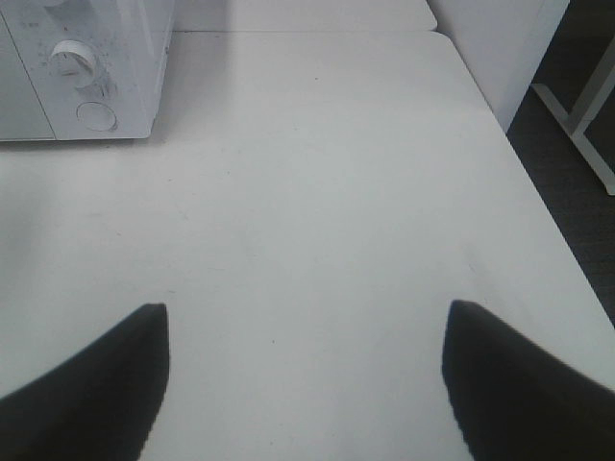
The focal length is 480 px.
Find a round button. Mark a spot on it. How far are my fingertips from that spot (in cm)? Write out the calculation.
Where the fingertips would meet: pixel (308, 336), depth ≈ 12.0 cm
Round button: pixel (97, 115), depth ≈ 47.3 cm
Forward = object depth - fingertip depth = 47.3 - 12.0 = 35.3 cm
Right of the fingertips ≈ -20.5 cm
Down from the fingertips ≈ -12.5 cm
Total distance = √(forward² + right² + down²) = √(35.3² + (-20.5)² + (-12.5)²) = 42.7 cm
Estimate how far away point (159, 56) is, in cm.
54.6
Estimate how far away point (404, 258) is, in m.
0.437
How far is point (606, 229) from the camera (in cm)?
141.6
